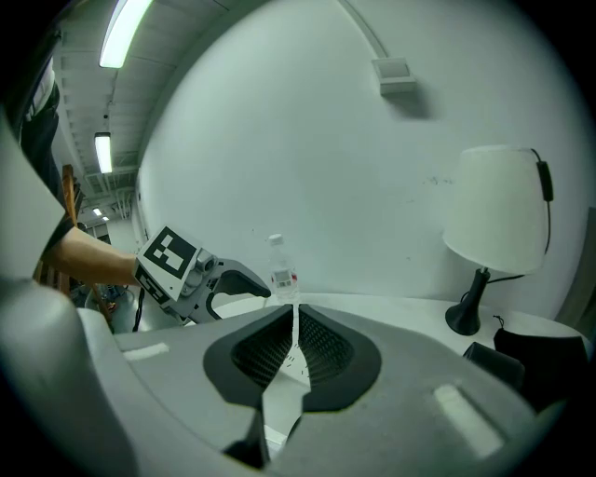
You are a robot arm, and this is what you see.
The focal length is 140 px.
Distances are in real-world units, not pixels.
The distance from point (237, 282) to point (319, 166) is 328 mm.
The camera sees point (296, 261) at a depth of 457 mm.
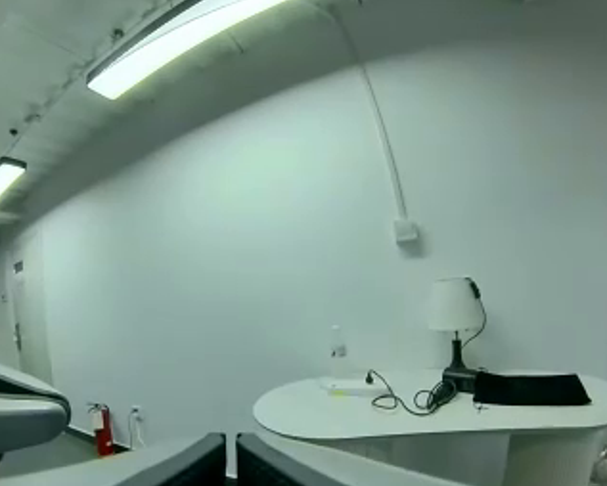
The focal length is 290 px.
The distance from point (450, 67) to point (152, 98) is 1778 mm.
The camera sees point (416, 142) at a depth of 1259 mm.
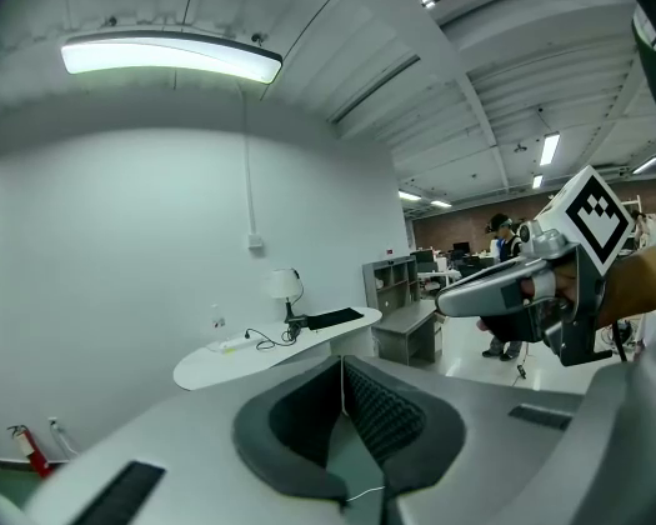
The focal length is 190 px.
The distance from point (394, 198) to point (180, 270) is 2307 mm.
The camera sees point (211, 378) at a depth of 615 mm.
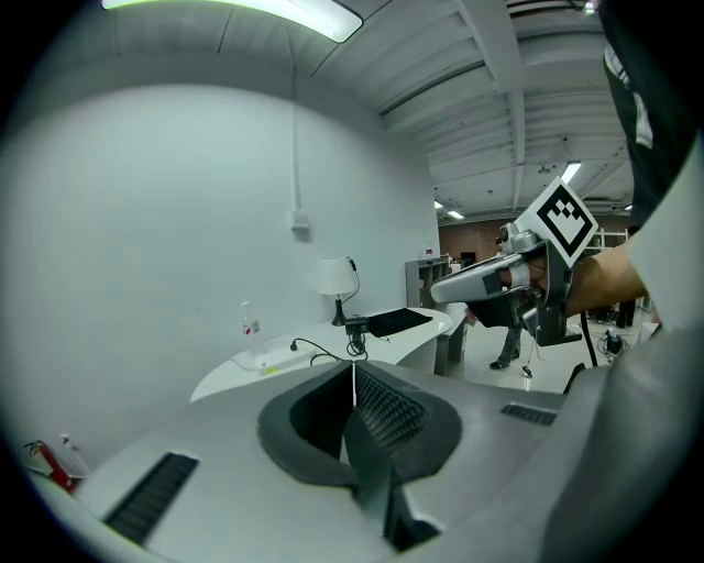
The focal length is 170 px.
The distance from point (396, 337) to point (232, 229) is 848 mm.
The camera sees point (396, 337) at a depth of 677 mm.
